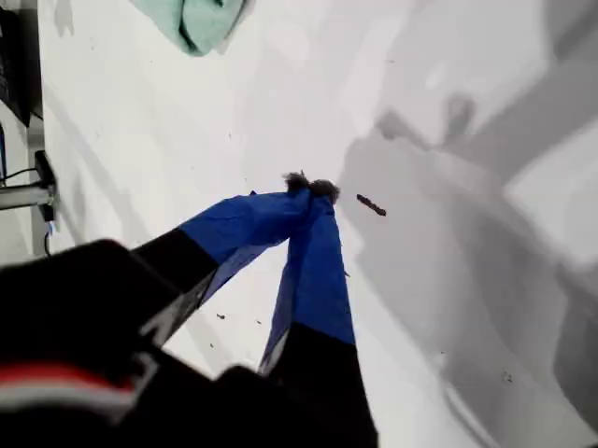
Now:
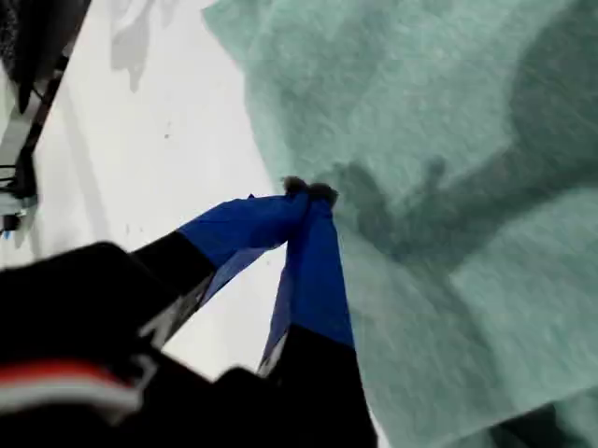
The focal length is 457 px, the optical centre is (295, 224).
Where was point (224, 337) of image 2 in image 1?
[145, 102]
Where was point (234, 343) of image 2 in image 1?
[150, 98]
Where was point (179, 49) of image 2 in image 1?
out of view
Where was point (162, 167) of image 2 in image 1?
[93, 38]
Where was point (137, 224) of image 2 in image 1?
[95, 94]
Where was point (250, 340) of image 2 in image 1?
[154, 83]
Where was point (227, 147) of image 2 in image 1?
out of view
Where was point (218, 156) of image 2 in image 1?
out of view
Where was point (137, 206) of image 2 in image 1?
[92, 82]
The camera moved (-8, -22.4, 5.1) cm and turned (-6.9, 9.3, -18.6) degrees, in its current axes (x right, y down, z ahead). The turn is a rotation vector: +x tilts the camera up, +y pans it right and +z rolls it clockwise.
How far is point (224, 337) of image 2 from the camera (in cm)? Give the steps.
In image 1: (145, 102)
Lens distortion: small
Without the rotation = (145, 102) rotated by (6.9, -9.3, 18.6) degrees = (112, -28)
Parallax in y = -28 - 337 = -365 px
Pixels from centre = -28 - 224 = -252 px
Depth = (focal length · move down - pixels from centre · move ahead) / parallax = (457 · (-22.4) - (-252) · 5.1) / (-365) = (-10236.8 - (-1285.2)) / (-365) = -8951.6 / (-365) = 24.5 cm
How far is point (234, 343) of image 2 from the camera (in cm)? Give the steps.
In image 1: (150, 98)
Lens distortion: small
Without the rotation = (150, 98) rotated by (6.9, -9.3, 18.6) degrees = (119, -31)
Parallax in y = -31 - 343 = -374 px
Pixels from centre = -31 - 224 = -255 px
Depth = (focal length · move down - pixels from centre · move ahead) / parallax = (457 · (-22.4) - (-255) · 5.1) / (-374) = (-10236.8 - (-1300.5)) / (-374) = -8936.3 / (-374) = 23.9 cm
